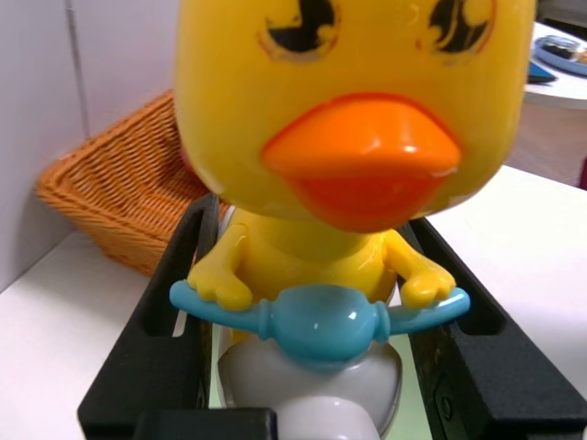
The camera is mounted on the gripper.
The point at (9, 84) sits 28.5 cm from the camera.
The point at (55, 297) sits 35.1 cm from the camera.
The point at (9, 84) and the point at (59, 261) sit about 16.7 cm from each other.
The z-distance from the camera to the point at (292, 168) is 6.8 cm.
From the lens, the point at (102, 79) is about 37.8 cm away.
Of the point at (565, 396) and the point at (59, 261), the more distant from the viewpoint is the point at (59, 261).
